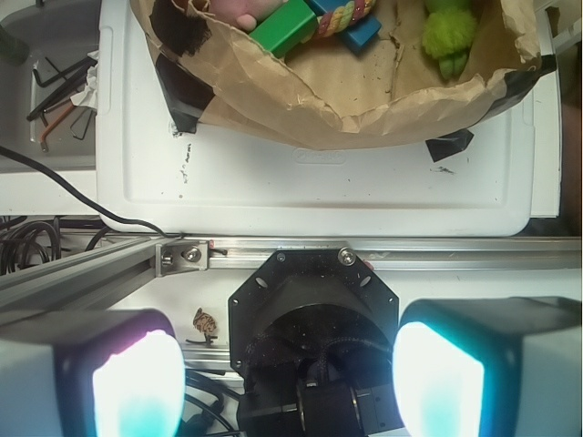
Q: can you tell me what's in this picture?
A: it's a view from above of a crumpled brown paper bag of colourful toys on a white plastic surface, with metal rails, cables, a black mount and two glowing gripper fingers below.
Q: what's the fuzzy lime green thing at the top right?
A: it looks like a fluffy lime green toy or pom-pom.
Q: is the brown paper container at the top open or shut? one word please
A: open
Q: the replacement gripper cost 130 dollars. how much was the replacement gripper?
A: 130 dollars
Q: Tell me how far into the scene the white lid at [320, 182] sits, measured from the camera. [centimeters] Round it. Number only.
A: 27
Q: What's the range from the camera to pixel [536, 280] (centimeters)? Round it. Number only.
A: 27
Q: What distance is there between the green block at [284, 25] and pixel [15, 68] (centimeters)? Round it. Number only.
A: 29
